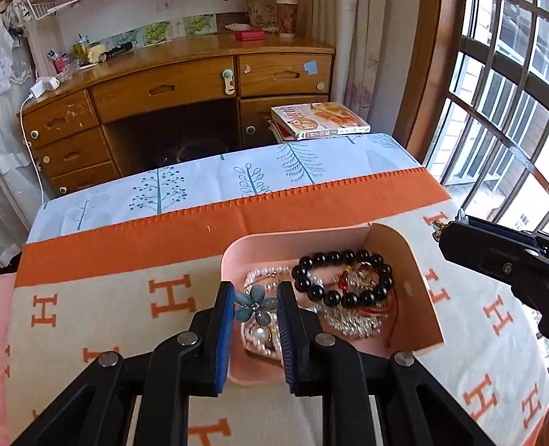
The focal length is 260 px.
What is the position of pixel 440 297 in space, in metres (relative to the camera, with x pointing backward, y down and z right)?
(-0.242, 0.083, 0.189)

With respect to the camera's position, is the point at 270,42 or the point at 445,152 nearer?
the point at 270,42

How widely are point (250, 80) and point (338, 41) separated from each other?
13.42 inches

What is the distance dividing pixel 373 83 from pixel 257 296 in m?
0.945

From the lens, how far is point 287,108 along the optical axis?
72.8 centimetres

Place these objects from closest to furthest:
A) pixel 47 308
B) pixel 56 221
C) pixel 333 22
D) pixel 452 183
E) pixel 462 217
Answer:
pixel 462 217 → pixel 47 308 → pixel 56 221 → pixel 333 22 → pixel 452 183

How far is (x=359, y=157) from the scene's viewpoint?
40.4 cm

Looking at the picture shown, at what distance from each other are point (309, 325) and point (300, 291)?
0.148 meters

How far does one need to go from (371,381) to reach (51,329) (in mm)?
317

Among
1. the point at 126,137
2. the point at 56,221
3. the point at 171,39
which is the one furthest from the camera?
the point at 171,39

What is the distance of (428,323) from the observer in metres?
0.187

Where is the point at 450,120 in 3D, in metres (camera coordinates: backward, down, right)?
(-0.708, -0.357, 0.630)

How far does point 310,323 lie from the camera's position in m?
0.084

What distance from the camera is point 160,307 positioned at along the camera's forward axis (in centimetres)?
23.0

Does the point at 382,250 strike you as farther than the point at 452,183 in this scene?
No

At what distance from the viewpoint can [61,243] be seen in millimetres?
269

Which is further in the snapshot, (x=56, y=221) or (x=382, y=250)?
(x=56, y=221)

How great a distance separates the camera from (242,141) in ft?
3.094

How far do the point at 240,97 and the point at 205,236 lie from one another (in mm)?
687

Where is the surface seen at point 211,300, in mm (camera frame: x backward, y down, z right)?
(-239, 76, -61)

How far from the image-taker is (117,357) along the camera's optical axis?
0.056 meters

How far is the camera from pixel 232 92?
78.9 centimetres

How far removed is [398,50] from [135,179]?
2.759ft
